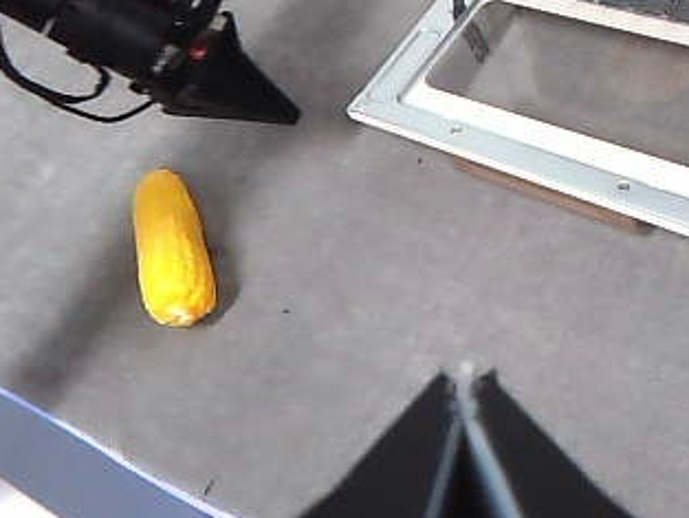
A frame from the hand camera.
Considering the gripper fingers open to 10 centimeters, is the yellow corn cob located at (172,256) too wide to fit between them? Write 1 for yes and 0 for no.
0

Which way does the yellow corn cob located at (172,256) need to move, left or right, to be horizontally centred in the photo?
right

